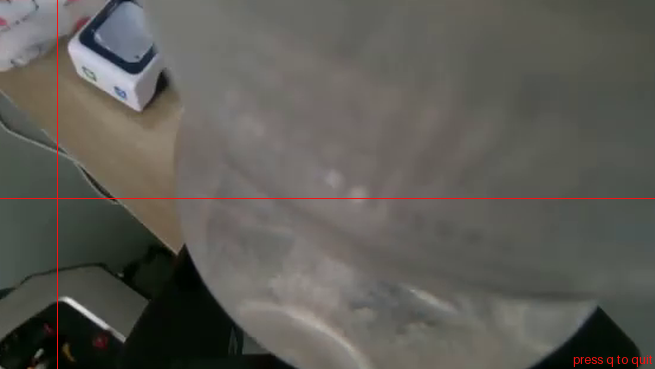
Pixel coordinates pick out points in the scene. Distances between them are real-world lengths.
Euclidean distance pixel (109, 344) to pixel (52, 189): 463 millimetres
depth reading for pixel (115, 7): 439 millimetres
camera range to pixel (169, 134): 466 millimetres
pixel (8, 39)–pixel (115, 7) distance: 117 millimetres
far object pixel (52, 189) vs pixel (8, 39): pixel (52, 189)
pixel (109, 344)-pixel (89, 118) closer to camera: pixel (89, 118)
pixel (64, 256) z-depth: 969 millimetres
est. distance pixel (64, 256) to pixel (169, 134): 745 millimetres
